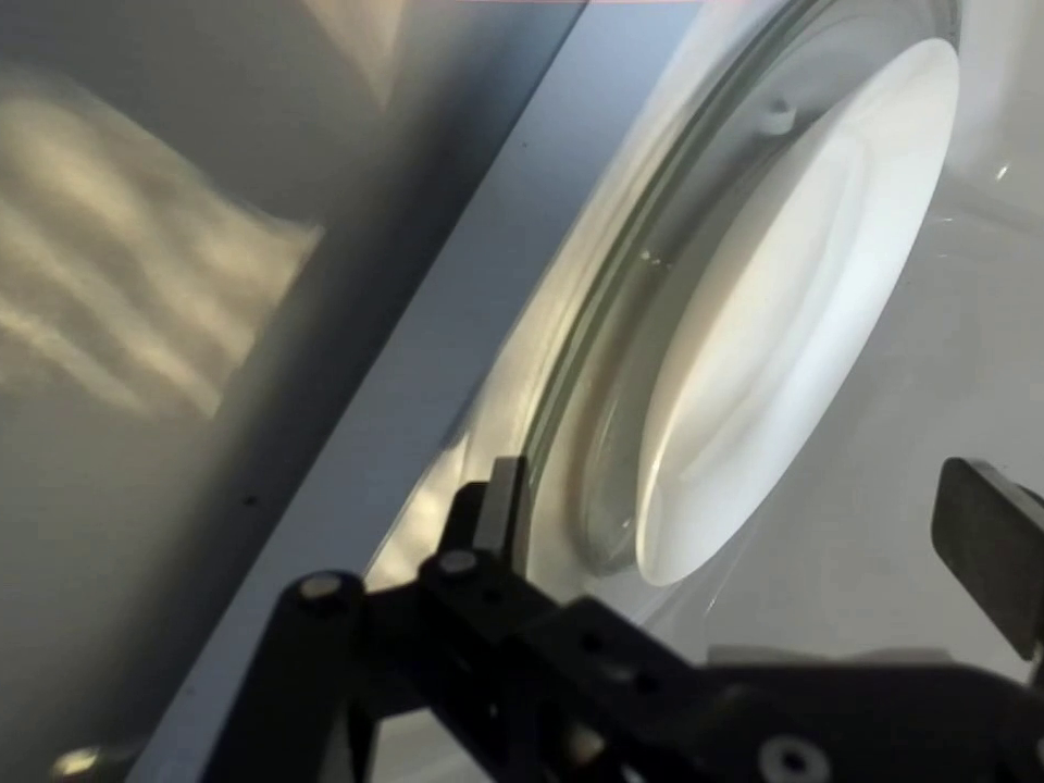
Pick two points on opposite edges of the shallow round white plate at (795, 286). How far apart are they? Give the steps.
Physical size ≈ 16.6 cm
Edge pixels: (643, 576), (924, 41)
Size in the image = √((924 - 643)² + (576 - 41)²) = 604 px
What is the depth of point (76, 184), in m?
0.116
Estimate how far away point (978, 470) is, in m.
0.146
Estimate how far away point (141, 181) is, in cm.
12.4
